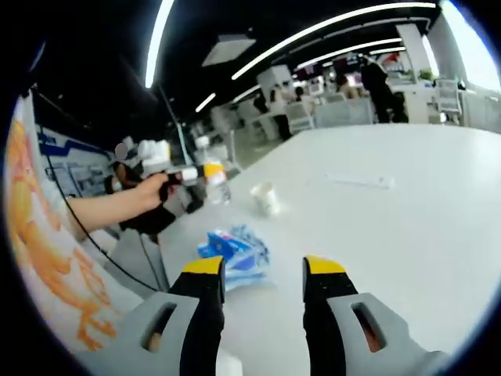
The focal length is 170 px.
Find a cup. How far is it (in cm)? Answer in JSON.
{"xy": [268, 197], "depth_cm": 44.4}
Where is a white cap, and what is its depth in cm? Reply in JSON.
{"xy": [202, 141], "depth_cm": 37.6}
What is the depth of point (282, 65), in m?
3.424
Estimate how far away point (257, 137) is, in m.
4.664
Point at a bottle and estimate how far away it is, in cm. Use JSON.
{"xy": [216, 182], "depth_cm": 35.9}
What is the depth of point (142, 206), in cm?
29.1
